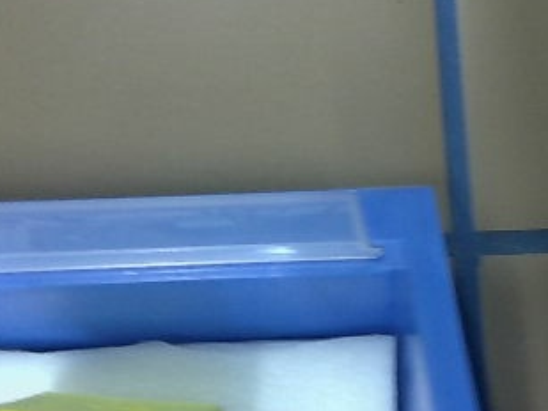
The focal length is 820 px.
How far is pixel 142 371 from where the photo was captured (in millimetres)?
304

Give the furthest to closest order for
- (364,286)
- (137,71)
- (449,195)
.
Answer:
(137,71), (449,195), (364,286)

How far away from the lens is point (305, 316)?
0.961ft

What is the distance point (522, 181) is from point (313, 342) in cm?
11.1

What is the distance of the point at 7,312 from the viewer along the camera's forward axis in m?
0.293

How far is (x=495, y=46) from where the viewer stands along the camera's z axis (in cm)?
34.2

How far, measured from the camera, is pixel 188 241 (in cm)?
27.9

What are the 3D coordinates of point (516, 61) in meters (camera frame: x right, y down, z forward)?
(0.104, -0.062, 0.340)

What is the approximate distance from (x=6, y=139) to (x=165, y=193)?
0.231 feet

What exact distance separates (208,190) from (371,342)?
0.317 feet

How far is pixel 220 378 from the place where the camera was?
0.300 m

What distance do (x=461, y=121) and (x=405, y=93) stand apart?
0.027 meters

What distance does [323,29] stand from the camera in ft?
1.151

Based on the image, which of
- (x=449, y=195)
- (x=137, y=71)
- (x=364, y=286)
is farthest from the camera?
(x=137, y=71)

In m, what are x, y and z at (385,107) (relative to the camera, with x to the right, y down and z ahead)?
(0.047, -0.042, 0.343)

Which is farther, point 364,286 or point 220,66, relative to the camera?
point 220,66

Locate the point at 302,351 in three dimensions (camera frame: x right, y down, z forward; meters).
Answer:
(0.010, 0.053, 0.299)

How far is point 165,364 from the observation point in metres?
0.303

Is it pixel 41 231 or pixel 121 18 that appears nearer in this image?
pixel 41 231

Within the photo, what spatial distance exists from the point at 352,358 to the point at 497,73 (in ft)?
0.450

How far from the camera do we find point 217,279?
27.2 centimetres

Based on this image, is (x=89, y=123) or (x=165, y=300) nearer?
(x=165, y=300)

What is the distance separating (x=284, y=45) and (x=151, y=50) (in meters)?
0.056
